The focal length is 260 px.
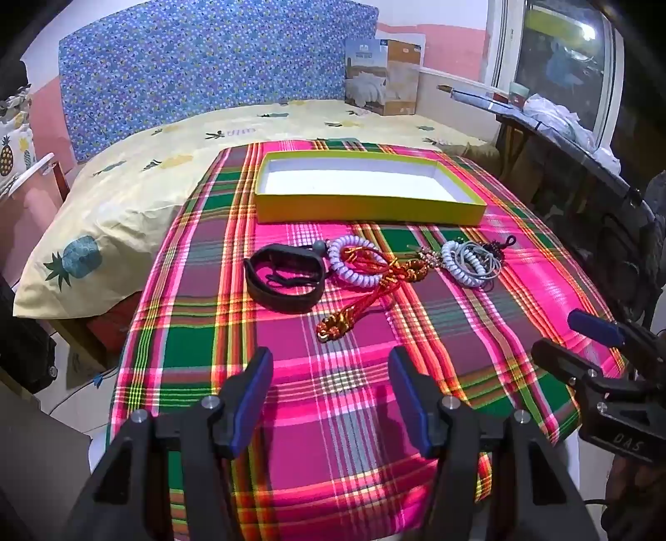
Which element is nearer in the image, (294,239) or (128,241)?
(294,239)

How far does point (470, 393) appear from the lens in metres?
0.143

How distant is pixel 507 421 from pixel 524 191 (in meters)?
1.469

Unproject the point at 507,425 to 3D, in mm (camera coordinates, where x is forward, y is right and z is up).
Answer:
(63, 62, -49)

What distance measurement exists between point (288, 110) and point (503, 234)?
130.0 centimetres

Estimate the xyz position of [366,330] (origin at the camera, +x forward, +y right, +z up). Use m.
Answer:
(0.178, 0.026, -0.032)

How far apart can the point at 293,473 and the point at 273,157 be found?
1.231 feet

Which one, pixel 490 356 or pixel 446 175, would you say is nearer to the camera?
pixel 490 356

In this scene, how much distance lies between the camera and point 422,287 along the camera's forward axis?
211 mm

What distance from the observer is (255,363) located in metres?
0.104

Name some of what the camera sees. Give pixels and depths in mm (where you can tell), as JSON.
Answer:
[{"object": "dark shelf", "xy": [583, 167]}, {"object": "white coil bracelet", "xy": [354, 266]}, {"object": "black band", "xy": [283, 277]}, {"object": "shallow yellow box", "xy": [366, 210], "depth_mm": 259}, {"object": "cardboard box", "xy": [383, 79], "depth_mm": 1089}, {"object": "yellow pineapple sheet", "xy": [167, 167], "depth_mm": 557}]

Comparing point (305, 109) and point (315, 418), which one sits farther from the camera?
point (305, 109)

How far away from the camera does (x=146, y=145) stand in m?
0.754

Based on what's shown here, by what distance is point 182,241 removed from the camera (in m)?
0.229

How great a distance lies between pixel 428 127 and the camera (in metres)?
1.162

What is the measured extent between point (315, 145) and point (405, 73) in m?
1.264

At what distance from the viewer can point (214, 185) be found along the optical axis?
0.317m

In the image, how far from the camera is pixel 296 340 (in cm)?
16.8
